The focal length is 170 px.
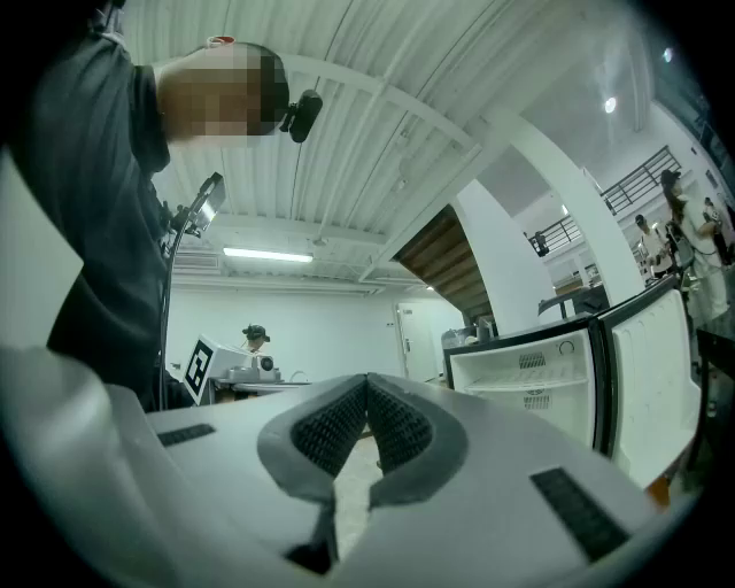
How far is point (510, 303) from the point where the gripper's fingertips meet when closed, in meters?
1.782

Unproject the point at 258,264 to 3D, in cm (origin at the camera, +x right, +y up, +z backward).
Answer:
(-206.7, 52.3, -292.4)

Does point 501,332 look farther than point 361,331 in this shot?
No

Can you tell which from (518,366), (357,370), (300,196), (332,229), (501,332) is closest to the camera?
(518,366)

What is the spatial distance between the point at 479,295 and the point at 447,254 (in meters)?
1.049

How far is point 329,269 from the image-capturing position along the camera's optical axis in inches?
134.67

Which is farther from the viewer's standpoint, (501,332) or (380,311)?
(380,311)

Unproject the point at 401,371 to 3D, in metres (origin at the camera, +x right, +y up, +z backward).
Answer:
(0.767, -1.879, -3.878)

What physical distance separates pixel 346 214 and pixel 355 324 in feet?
7.806

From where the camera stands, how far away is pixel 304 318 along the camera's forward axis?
338.2 cm

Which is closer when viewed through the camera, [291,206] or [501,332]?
[501,332]

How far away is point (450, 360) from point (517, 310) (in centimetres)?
139.1

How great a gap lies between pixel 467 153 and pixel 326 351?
12.173 feet

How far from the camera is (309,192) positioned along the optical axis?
178.1 cm

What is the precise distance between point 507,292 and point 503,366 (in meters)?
1.195

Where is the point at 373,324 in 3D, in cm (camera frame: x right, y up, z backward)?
(11.0, -74.3, -398.5)

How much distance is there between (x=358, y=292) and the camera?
4.100 m

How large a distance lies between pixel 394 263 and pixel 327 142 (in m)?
2.225

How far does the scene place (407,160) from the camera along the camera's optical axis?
1531 millimetres

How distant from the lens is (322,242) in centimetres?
203.1

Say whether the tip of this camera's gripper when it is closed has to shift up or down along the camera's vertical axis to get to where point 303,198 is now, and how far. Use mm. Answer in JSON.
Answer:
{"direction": "up", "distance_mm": 1172}

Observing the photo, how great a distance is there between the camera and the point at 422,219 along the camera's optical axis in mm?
2057

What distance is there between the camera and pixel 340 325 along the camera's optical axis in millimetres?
3644

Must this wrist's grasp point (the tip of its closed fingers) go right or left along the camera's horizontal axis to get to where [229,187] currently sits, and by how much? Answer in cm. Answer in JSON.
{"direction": "left", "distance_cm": 156.2}

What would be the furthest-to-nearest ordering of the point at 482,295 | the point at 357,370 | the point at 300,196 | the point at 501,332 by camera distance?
the point at 357,370 > the point at 482,295 > the point at 300,196 > the point at 501,332

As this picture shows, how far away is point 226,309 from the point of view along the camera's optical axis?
2786 millimetres

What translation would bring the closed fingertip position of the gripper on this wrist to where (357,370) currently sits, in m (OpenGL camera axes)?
(-0.231, -1.585, -3.355)
